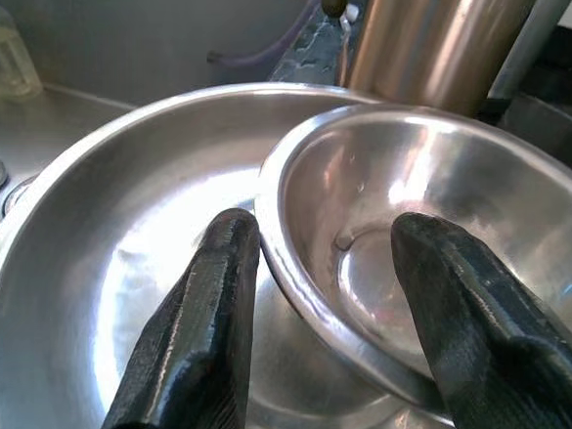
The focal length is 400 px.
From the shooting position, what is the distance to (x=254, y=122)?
187mm

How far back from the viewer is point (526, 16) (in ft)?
0.579

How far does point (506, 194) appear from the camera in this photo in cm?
14.5

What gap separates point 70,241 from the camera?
0.131 metres

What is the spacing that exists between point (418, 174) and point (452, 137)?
19 mm

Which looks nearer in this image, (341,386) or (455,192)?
(341,386)

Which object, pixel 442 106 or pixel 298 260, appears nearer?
pixel 298 260

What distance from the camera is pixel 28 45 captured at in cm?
56.4

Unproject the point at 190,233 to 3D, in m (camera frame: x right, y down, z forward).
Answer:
(-0.040, 0.008, 0.161)

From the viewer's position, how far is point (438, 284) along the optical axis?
76 millimetres

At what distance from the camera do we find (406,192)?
153 mm

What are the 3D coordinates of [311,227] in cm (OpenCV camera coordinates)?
(0.9, 0.5, 14.4)

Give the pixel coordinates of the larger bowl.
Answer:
(109, 237)

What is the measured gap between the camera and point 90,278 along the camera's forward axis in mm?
131

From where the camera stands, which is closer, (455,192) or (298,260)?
(298,260)

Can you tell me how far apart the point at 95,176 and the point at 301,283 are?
9.9 centimetres

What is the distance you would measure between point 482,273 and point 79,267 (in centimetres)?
12.1

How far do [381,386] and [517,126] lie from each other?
0.246 meters
